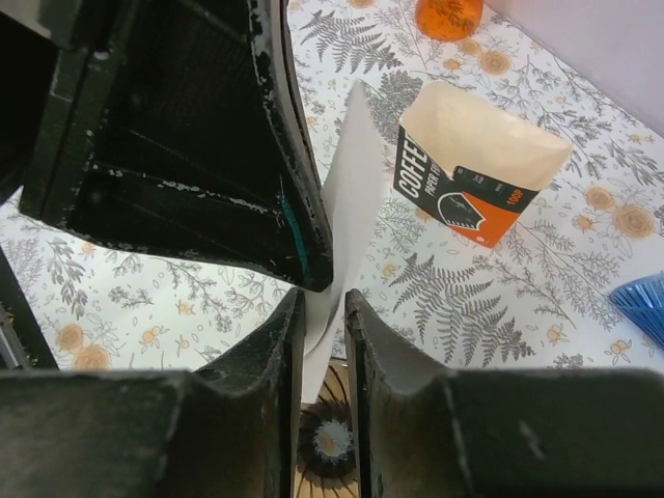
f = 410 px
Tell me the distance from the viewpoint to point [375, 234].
45.9cm
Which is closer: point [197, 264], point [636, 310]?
Point [636, 310]
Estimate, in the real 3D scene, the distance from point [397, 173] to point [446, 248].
9.8cm
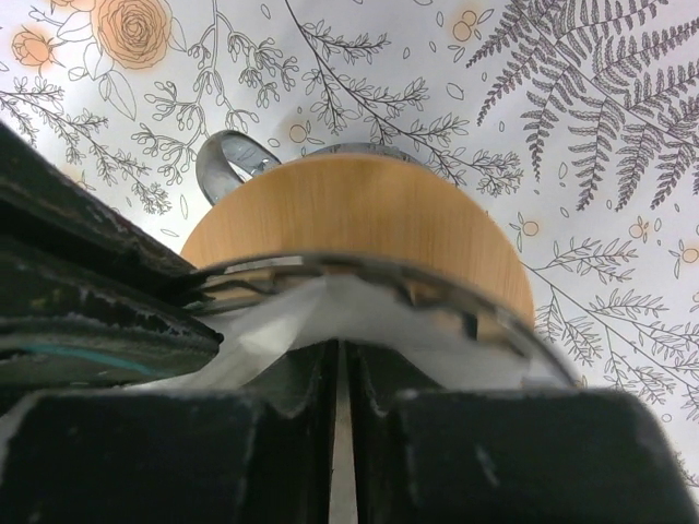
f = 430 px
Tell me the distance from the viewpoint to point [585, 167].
21.9cm
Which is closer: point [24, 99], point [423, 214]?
Point [423, 214]
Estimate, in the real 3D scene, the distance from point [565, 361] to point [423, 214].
18.6cm
